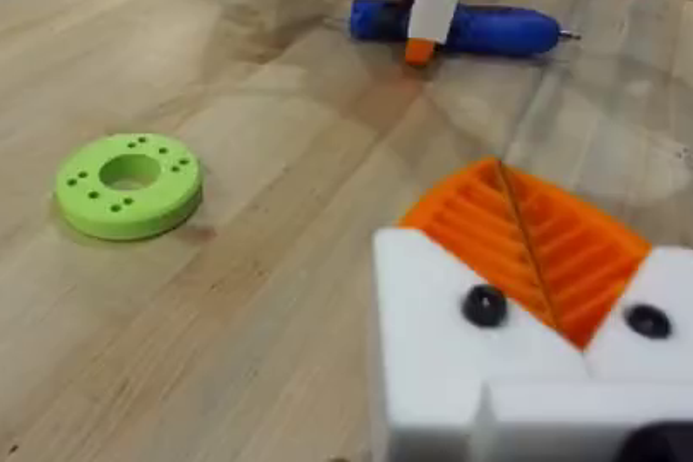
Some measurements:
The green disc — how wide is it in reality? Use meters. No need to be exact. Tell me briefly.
Side to side, the width of the green disc is about 0.09 m.

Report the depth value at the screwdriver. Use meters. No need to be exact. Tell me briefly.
From where the picture was taken, the screwdriver is about 0.60 m away.

